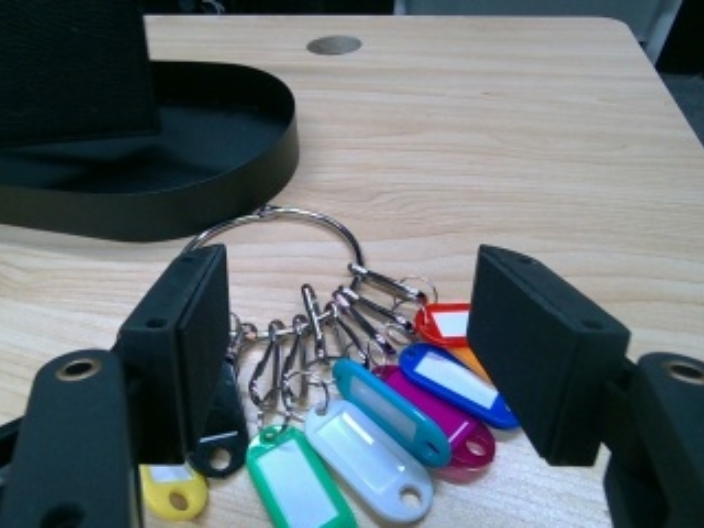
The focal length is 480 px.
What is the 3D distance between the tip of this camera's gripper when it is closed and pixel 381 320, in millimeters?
86

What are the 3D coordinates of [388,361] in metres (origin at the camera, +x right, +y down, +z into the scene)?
(0.013, 0.037, 0.181)

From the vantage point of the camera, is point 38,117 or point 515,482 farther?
point 38,117

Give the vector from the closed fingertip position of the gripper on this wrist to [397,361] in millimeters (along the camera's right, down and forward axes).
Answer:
(17, 30, 68)

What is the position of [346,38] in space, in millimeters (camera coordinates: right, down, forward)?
(-6, -208, 440)

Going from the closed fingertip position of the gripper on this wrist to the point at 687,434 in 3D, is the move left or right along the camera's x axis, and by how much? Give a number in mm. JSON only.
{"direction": "right", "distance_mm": 40}

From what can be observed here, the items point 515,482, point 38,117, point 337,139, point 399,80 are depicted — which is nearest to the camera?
point 515,482

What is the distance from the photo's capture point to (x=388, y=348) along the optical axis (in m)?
0.18

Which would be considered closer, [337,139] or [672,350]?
[672,350]

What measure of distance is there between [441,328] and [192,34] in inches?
16.90

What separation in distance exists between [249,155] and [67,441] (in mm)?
257

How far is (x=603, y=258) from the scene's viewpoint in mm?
224

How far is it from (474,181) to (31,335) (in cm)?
23.1

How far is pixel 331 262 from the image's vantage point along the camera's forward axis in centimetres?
22.4

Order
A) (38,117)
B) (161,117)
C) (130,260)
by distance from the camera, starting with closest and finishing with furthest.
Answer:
(130,260), (38,117), (161,117)

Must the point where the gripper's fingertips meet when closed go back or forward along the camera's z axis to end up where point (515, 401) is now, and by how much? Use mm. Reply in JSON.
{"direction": "back", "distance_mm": 23}

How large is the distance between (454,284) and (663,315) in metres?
0.08

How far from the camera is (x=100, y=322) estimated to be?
0.652ft

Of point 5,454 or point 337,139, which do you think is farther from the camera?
point 337,139

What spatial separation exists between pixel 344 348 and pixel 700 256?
166 mm

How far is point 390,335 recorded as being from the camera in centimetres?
19.0

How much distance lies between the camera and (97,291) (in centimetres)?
21.2

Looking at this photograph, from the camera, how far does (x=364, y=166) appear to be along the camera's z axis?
28.4cm

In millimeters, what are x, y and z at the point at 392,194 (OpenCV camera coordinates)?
(21, -38, 263)

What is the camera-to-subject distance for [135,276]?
219 mm

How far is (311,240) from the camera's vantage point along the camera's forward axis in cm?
23.6

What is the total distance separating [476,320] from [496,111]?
262mm
